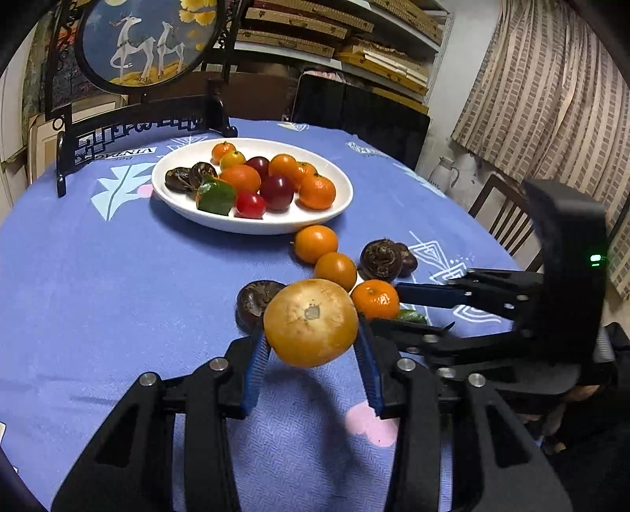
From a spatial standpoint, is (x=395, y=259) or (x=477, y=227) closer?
(x=395, y=259)

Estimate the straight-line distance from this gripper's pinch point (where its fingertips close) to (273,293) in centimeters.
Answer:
4.5

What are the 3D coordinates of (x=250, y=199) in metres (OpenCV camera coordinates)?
(-0.061, -0.059, 0.229)

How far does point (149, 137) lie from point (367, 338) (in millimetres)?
523

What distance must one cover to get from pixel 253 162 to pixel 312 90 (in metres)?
1.047

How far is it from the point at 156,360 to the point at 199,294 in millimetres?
64

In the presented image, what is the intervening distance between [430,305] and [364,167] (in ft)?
1.278

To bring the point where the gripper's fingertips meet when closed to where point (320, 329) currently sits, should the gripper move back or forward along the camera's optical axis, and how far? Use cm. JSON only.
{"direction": "back", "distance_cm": 3.6}

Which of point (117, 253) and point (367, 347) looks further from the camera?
point (117, 253)

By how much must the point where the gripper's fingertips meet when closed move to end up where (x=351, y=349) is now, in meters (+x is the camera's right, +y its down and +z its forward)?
(0.029, 0.032, 0.040)

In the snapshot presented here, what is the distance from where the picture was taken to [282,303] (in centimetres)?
10.4

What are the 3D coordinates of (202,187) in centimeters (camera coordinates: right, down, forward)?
(-9.5, -6.3, 18.9)

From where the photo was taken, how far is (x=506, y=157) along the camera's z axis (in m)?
1.005

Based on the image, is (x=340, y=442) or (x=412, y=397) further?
(x=340, y=442)

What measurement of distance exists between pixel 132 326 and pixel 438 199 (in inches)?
21.59

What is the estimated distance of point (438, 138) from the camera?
140.0cm

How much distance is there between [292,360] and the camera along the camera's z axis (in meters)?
0.096

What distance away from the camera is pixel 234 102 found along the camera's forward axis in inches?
38.73

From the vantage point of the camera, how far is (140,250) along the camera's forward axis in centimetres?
18.3

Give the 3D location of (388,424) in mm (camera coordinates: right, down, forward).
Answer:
(51, 110, 128)

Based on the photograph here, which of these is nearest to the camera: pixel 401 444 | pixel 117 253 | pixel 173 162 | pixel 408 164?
pixel 401 444

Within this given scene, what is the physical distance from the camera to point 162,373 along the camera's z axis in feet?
0.389

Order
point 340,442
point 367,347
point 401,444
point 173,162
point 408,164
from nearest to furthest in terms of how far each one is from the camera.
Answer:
point 401,444
point 367,347
point 340,442
point 173,162
point 408,164

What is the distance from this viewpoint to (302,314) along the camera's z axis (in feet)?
0.319

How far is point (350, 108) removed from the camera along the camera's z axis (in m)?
1.147

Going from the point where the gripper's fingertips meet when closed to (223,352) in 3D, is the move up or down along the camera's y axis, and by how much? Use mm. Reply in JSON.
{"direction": "down", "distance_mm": 27}

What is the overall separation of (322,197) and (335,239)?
0.244 ft
